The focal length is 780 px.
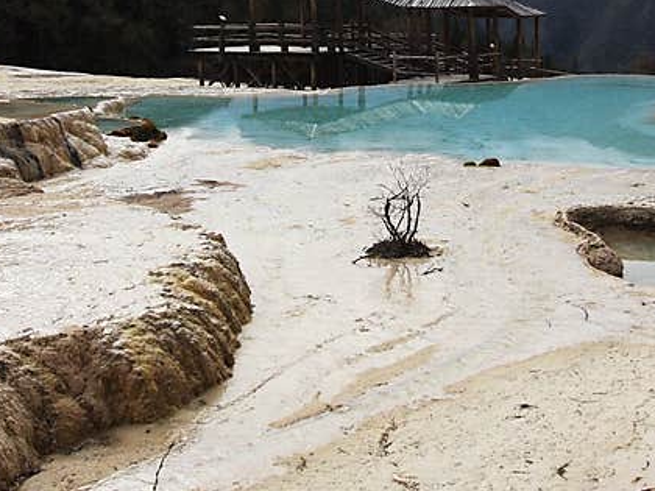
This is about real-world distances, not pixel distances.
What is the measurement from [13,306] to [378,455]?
179 cm

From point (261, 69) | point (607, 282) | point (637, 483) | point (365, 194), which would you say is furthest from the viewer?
point (261, 69)

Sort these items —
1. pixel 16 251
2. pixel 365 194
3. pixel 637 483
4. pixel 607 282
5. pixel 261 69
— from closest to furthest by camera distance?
pixel 637 483, pixel 16 251, pixel 607 282, pixel 365 194, pixel 261 69

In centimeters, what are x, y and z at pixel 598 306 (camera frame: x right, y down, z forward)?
(172, 38, 490)

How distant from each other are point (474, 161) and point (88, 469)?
824 centimetres

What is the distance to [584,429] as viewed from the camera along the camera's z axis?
10.7ft

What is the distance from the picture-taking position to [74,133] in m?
10.3

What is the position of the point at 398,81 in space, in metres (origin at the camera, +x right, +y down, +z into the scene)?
(2.35, -5.41, 25.16)

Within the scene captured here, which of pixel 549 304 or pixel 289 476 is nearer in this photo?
pixel 289 476

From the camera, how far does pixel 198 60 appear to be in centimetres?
2445

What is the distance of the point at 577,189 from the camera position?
8.46 meters

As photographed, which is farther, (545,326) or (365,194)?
(365,194)

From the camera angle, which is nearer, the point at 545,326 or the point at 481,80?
the point at 545,326

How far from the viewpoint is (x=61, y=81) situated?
59.5 feet

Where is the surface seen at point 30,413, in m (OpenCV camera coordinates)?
(-1.12, 0.63, 3.17)

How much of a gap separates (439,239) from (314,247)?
3.52 feet

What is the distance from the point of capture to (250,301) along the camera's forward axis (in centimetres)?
493

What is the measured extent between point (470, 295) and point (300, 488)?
8.35 feet

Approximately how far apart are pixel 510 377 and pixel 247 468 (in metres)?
1.47

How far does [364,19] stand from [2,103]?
54.2 ft

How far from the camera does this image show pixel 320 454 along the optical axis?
3202mm

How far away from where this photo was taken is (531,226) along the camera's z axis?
691cm

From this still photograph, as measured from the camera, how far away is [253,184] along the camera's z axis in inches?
340
